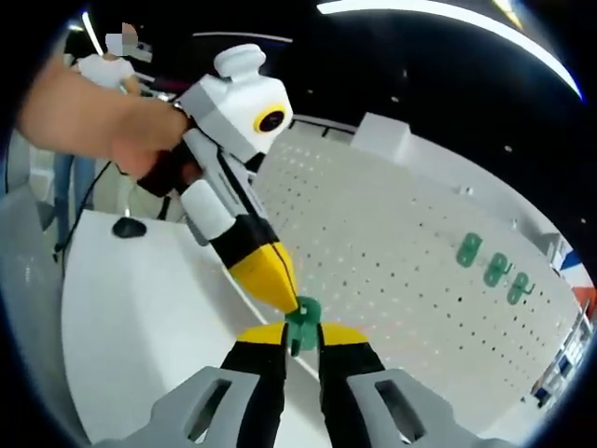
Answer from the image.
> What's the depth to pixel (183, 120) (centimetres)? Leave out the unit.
10
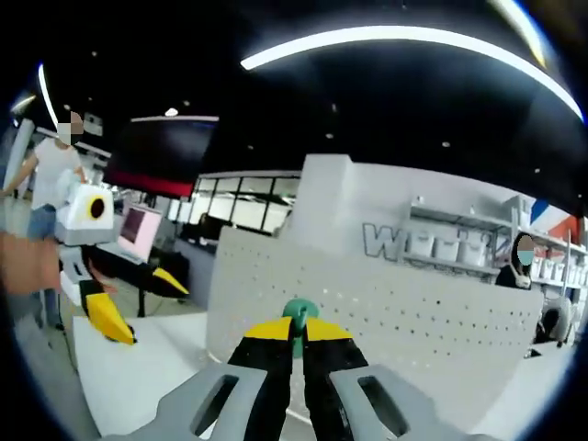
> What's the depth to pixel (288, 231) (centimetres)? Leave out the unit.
278
